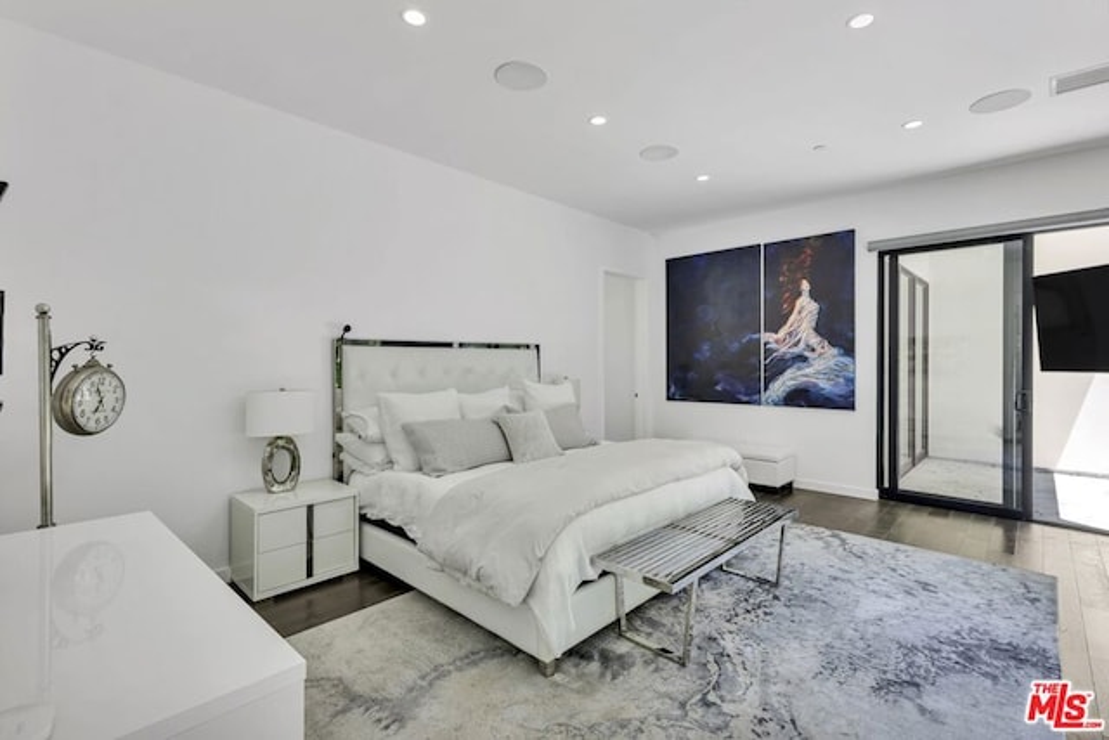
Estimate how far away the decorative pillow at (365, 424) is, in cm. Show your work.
Edge pixels: (343, 429), (381, 429)
Physical size ≈ 24.1 cm
Size in the image = 381 - 343 = 38 px
Focal length ≈ 530 px
Depth = focal length * physical size / size in the image = 530 * 24.1 / 38 = 336.1 cm
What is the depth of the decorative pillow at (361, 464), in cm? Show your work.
Edge pixels: (339, 455), (388, 469)
Physical size ≈ 32.3 cm
Size in the image = sqrt((388 - 339)^2 + (469 - 455)^2) = 51 px
Depth = focal length * physical size / size in the image = 530 * 32.3 / 51 = 335.7 cm
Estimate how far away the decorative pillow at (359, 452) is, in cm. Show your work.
Edge pixels: (334, 434), (392, 467)
Physical size ≈ 41.5 cm
Size in the image = sqrt((392 - 334)^2 + (467 - 434)^2) = 67 px
Depth = focal length * physical size / size in the image = 530 * 41.5 / 67 = 328.3 cm
